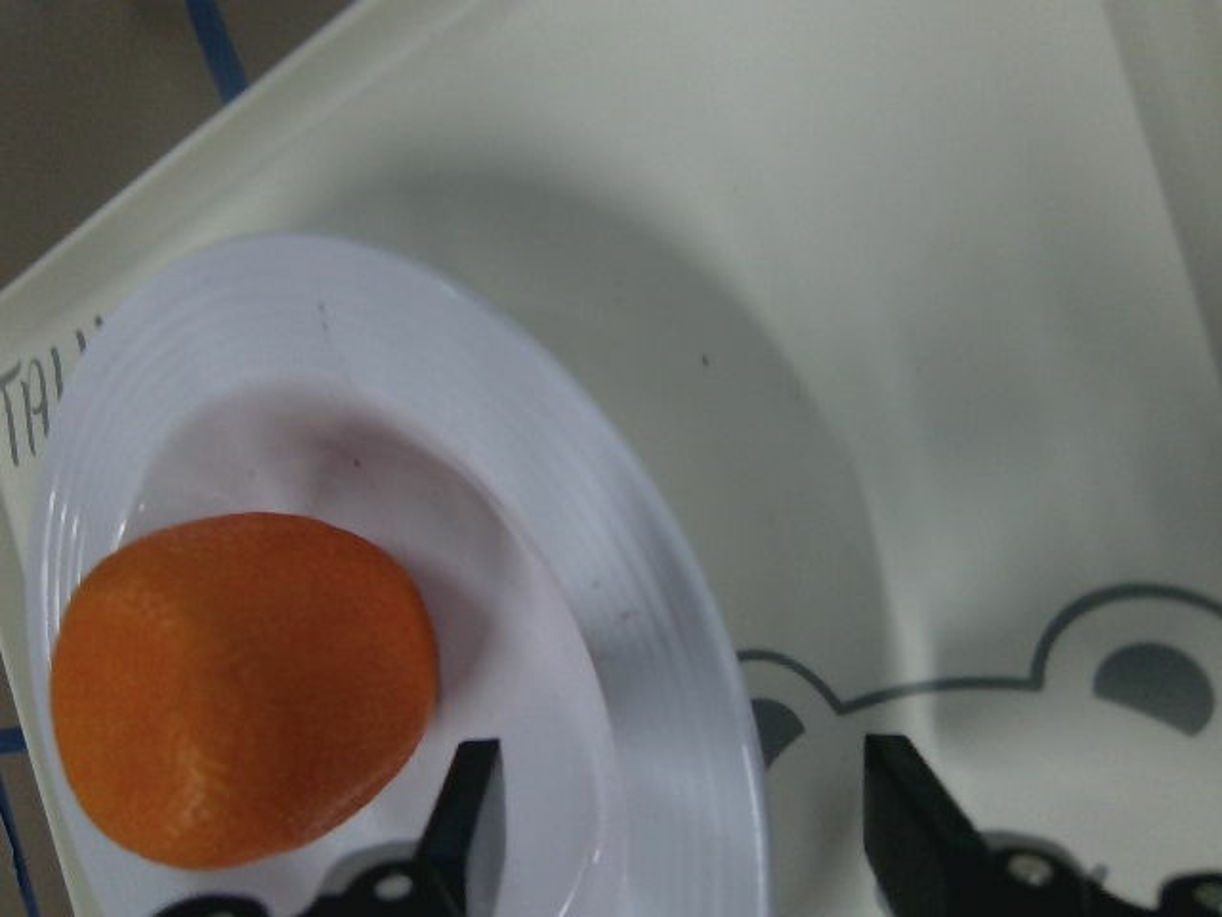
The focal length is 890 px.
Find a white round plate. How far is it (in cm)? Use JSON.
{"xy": [287, 373], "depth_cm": 19.2}
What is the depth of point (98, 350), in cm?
21.6
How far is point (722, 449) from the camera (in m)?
0.176
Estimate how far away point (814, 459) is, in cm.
16.6
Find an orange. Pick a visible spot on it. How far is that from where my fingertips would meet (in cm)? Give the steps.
Where the fingertips would meet: at (680, 778), depth ≈ 16.0 cm
Orange: at (243, 667), depth ≈ 16.3 cm
Ahead = object depth - fingertip depth = 16.3 - 16.0 = 0.3 cm
Right of the fingertips ≈ -8.0 cm
Down from the fingertips ≈ -1.9 cm
Distance = √(ahead² + right² + down²) = √(0.3² + (-8.0)² + (-1.9)²) = 8.2 cm
